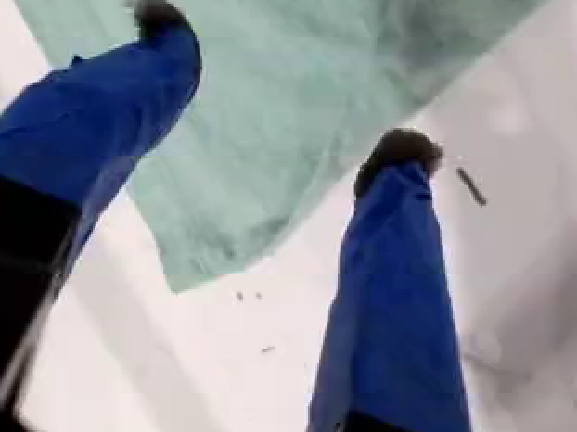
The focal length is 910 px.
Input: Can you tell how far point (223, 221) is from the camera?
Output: I'd estimate 0.353 metres.
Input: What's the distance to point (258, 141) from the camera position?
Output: 0.334 metres or so.
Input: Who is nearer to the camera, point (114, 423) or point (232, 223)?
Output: point (232, 223)
